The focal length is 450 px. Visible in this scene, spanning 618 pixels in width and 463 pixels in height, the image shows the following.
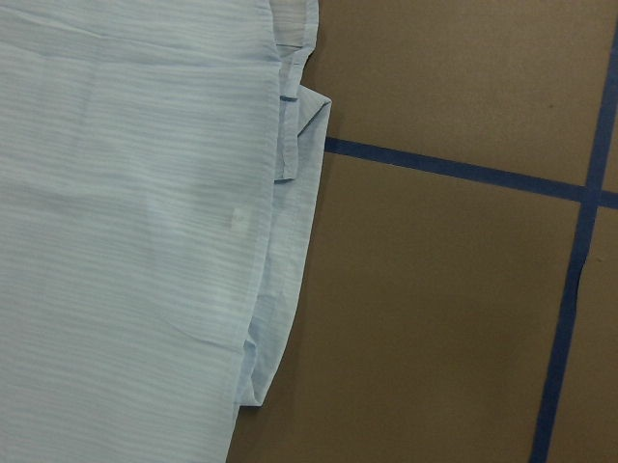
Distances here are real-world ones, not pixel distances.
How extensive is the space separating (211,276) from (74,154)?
13.2cm

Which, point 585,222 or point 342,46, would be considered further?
point 342,46

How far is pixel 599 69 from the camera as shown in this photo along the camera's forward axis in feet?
0.919

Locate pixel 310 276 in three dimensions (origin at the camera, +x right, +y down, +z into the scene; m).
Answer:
(0.000, 0.030, 0.286)

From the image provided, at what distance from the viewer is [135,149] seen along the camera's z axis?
30.6 centimetres

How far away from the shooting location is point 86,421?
0.294m

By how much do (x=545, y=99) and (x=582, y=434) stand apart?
0.204 m

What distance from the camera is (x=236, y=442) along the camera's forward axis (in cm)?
28.2

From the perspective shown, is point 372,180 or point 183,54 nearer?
point 372,180

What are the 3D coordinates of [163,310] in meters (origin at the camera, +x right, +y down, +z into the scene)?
(-0.097, 0.053, 0.295)

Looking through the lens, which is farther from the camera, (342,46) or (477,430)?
(342,46)

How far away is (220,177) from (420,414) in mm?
195

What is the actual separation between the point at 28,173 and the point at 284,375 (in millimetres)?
229

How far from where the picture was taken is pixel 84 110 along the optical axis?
31.4 centimetres

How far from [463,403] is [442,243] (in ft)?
0.319

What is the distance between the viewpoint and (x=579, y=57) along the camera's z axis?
28.2 cm

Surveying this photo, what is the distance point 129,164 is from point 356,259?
16.7 cm

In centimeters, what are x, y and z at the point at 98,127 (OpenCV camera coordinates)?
(-14.8, -7.2, 31.2)

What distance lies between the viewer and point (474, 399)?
0.268 meters

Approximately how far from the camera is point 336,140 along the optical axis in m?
0.293

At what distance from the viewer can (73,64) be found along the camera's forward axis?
1.047 ft
